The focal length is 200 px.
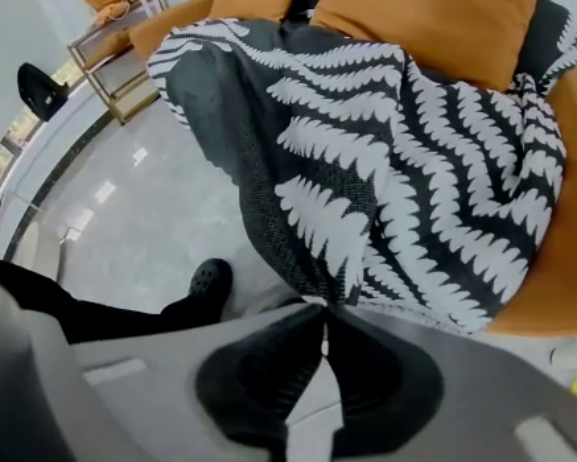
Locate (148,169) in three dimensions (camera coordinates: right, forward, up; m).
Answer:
(-0.593, 0.749, 0.237)

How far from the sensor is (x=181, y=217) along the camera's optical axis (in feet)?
2.137

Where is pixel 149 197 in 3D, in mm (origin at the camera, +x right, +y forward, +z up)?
(-535, 705, 115)

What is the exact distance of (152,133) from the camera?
0.810 m

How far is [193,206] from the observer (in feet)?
2.140

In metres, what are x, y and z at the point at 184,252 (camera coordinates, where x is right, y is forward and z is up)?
(-0.330, 0.617, -0.072)

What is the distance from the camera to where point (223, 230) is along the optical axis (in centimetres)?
60.9

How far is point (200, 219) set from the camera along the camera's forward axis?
0.635m

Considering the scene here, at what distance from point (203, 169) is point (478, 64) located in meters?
0.818

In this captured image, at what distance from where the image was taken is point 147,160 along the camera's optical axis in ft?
2.515

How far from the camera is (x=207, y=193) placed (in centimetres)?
65.6

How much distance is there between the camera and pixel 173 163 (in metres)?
0.729

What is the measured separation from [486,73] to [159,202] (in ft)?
3.221

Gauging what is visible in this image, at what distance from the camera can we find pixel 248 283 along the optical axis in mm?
564
